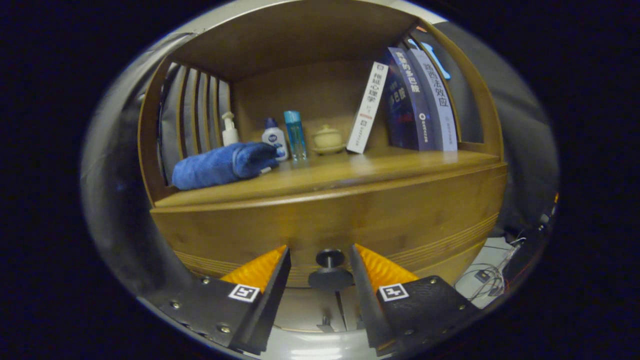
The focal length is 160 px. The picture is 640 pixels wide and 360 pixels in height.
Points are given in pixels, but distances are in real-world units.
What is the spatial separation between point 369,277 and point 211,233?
168mm

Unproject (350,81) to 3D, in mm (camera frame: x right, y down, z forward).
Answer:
(82, -378, 407)

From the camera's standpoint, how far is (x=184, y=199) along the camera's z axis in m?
0.16

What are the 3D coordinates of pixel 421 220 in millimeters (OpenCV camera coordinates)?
(98, 39, 141)

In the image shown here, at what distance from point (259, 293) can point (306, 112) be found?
49.6 cm

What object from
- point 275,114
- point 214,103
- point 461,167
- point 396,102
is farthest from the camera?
point 275,114

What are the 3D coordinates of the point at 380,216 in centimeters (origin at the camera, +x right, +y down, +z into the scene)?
(5.0, 3.0, 13.9)

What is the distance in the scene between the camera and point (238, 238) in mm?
147

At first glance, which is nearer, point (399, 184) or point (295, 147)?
point (399, 184)

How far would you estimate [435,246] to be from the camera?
15.1 centimetres

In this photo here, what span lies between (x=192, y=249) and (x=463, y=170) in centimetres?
36.3

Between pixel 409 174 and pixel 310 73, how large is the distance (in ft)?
1.62

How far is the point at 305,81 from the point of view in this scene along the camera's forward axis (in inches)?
16.01

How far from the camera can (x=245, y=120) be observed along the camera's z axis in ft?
1.45

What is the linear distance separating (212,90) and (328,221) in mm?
499

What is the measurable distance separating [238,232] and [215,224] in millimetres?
29

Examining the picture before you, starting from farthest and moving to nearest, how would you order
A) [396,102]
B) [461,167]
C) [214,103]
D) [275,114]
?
[275,114] > [214,103] > [396,102] > [461,167]

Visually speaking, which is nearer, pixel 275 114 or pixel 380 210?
pixel 380 210

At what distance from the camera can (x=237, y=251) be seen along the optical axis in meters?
0.15

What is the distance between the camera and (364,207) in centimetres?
13.6

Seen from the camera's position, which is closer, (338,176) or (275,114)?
(338,176)

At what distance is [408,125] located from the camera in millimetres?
269

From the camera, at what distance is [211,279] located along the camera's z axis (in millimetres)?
62
